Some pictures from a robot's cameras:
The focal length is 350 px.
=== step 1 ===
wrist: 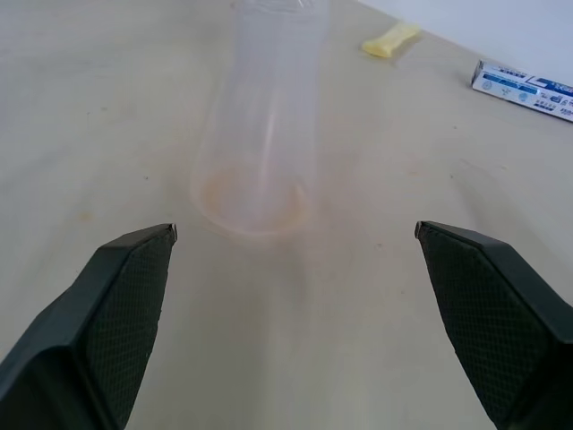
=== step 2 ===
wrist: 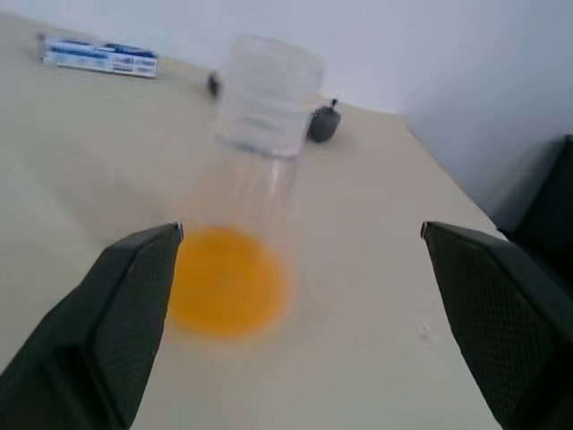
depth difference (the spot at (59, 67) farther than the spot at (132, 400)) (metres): 0.44
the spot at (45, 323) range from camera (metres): 0.06
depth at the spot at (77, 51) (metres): 0.51
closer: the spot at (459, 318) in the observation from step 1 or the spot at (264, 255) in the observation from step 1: spot at (459, 318) in the observation from step 1
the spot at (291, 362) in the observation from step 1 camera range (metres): 0.18
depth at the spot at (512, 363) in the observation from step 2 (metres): 0.06
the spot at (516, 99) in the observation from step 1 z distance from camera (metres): 0.54
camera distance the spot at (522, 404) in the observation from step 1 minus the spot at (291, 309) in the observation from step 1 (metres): -0.14
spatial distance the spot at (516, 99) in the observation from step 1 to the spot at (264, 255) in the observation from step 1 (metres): 0.53
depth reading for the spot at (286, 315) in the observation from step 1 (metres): 0.20
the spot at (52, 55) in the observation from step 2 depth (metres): 0.50
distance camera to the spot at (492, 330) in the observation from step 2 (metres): 0.07
